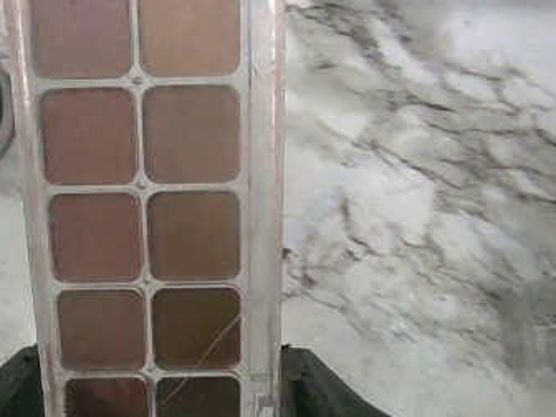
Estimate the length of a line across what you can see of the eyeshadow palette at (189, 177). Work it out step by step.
Physical size ≈ 4.9 cm
Endpoints: (23, 177), (282, 177)
Apparent size = 282 - 23 = 259 px
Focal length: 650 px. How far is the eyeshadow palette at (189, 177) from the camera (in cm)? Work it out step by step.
Depth = focal length × physical size / apparent size = 650 × 4.9 / 259 = 12.3 cm
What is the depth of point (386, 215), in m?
0.289
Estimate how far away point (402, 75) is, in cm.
28.4
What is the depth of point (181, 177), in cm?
12.3
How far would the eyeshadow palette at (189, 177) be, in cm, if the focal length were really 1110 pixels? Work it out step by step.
Depth = focal length × physical size / apparent size = 1110 × 4.9 / 259 = 21.0 cm
